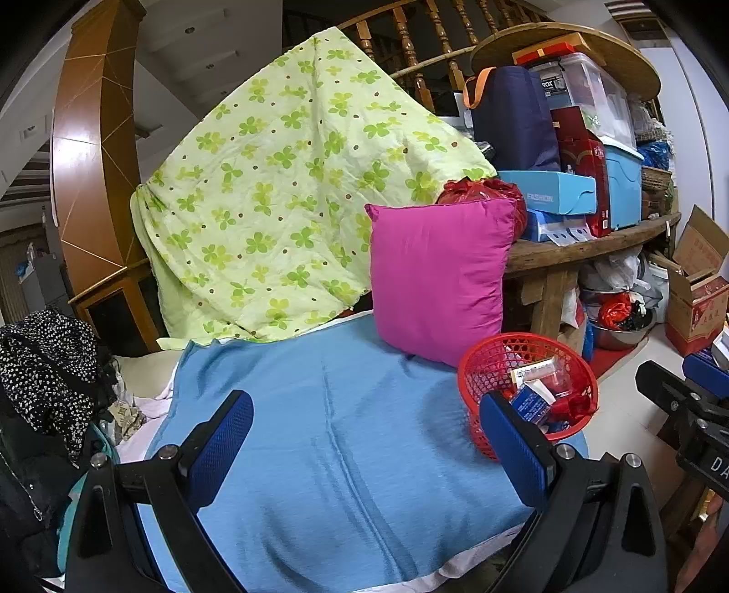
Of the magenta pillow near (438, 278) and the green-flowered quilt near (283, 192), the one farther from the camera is the green-flowered quilt.
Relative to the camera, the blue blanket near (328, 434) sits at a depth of 51 cm.
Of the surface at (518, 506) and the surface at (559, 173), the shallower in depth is the surface at (518, 506).
